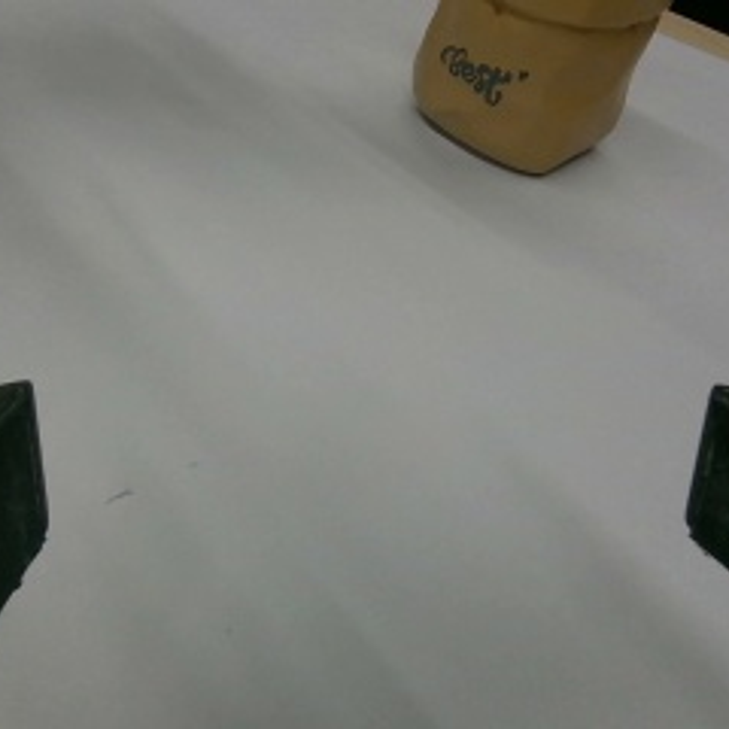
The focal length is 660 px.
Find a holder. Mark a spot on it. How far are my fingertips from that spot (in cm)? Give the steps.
Where the fingertips would meet: pixel (357, 402), depth ~ 11.2 cm
Holder: pixel (536, 77), depth ~ 23.3 cm
Ahead = object depth - fingertip depth = 23.3 - 11.2 = 12.1 cm
Right of the fingertips ~ 7.3 cm
Down from the fingertips ~ -10.8 cm
Distance = sqrt(ahead**2 + right**2 + down**2) = sqrt(12.1**2 + 7.3**2 + (-10.8)**2) = 17.8 cm
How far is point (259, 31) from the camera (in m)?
0.333
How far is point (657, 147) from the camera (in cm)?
28.4
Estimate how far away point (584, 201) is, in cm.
25.3
